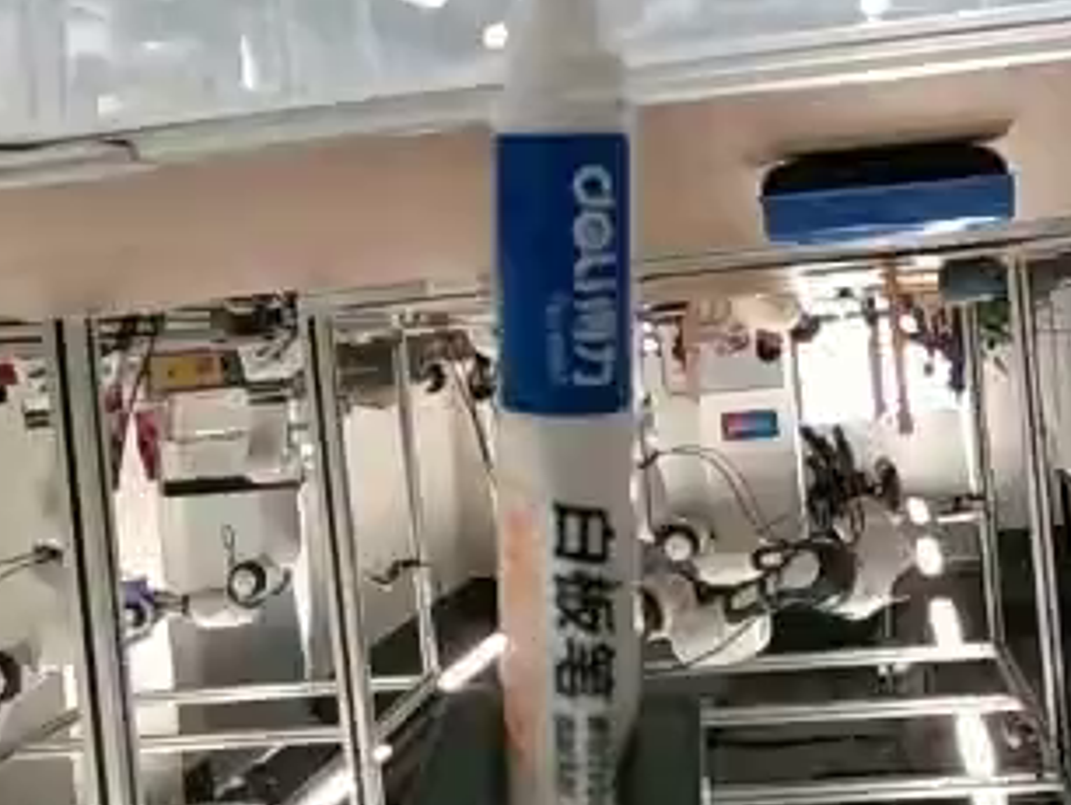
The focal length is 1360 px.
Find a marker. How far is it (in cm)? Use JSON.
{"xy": [561, 117], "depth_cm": 13.1}
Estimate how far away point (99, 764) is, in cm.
154.5
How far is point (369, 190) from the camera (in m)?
0.543
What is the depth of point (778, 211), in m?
0.605
